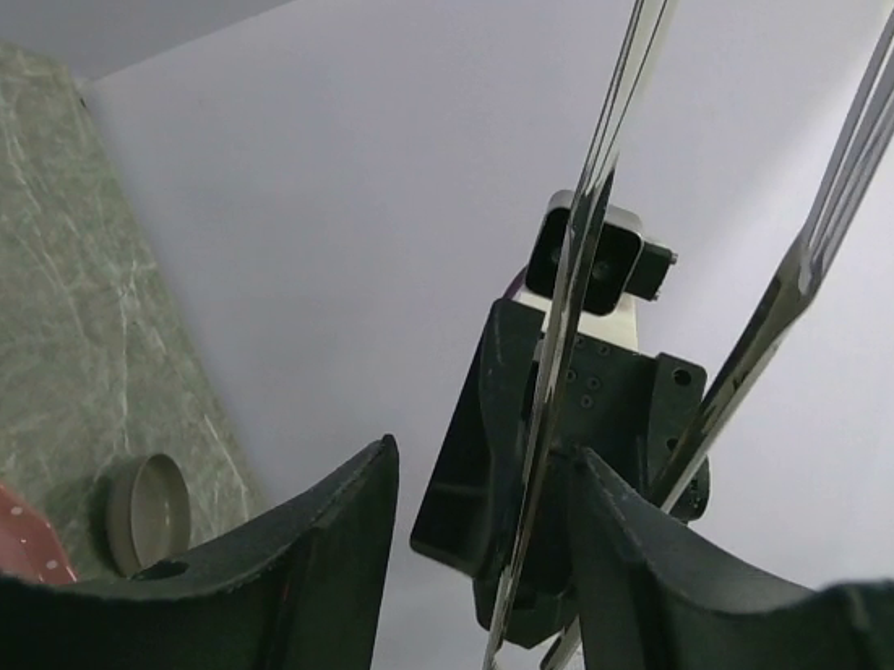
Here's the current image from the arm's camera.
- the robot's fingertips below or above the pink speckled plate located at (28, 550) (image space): above
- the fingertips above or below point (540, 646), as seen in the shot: above
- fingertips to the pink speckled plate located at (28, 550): 17 in
